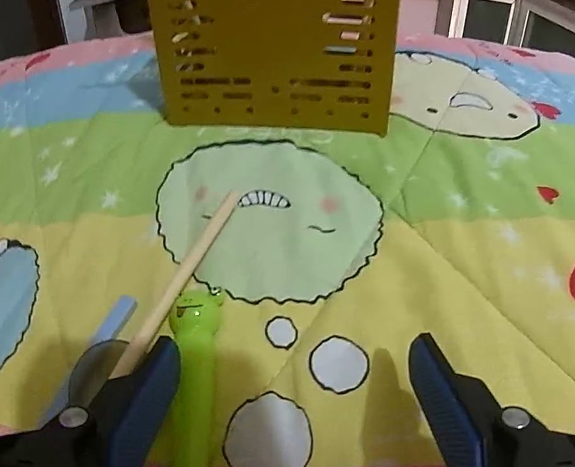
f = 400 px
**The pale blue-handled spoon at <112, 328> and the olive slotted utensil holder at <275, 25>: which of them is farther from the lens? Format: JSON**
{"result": "olive slotted utensil holder"}

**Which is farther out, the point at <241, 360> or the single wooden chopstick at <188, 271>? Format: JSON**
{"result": "single wooden chopstick at <188, 271>"}

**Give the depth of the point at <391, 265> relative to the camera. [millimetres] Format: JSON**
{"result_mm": 165}

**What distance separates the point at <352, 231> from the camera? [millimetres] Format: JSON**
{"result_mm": 180}

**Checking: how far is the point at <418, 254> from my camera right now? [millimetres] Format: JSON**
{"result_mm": 169}

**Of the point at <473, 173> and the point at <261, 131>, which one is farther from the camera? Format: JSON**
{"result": "point at <261, 131>"}

